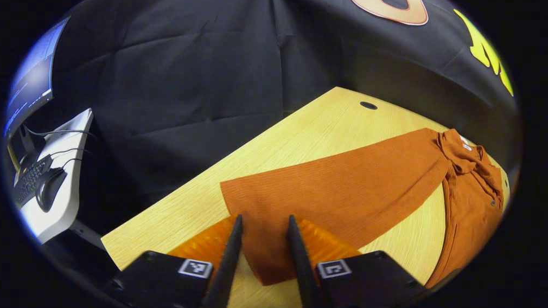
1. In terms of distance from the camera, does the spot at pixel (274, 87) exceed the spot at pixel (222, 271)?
Yes.
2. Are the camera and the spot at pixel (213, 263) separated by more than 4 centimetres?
Yes.
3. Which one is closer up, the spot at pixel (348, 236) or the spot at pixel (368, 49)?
spot at pixel (348, 236)
